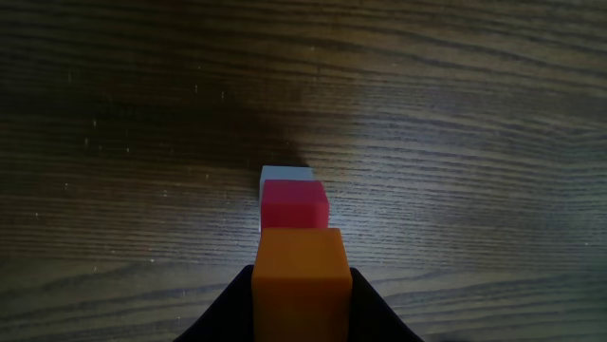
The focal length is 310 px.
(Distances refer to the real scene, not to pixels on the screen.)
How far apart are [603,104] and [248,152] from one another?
0.630 feet

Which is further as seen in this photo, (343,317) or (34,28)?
(34,28)

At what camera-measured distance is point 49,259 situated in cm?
17.1

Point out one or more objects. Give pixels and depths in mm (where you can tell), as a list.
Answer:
- orange cube (303, 271): 83 mm
- red cube (295, 205): 114 mm
- grey-white cube (284, 175)

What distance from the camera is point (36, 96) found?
0.487 feet

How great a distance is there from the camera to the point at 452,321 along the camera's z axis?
199mm

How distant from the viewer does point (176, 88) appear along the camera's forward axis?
0.495 feet

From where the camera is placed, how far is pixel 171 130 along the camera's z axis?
156 millimetres

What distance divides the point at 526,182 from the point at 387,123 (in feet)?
0.299

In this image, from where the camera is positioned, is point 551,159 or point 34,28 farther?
point 551,159

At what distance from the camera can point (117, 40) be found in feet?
0.472

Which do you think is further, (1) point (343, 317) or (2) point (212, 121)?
(2) point (212, 121)

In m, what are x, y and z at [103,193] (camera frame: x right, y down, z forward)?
(-0.103, 0.011, 0.163)

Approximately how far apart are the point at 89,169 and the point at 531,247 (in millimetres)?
258

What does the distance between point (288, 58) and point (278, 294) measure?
112 millimetres

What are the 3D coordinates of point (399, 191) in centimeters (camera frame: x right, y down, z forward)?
(5.8, 1.1, 17.2)

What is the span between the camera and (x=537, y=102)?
162mm

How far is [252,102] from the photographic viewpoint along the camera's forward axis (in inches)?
6.08
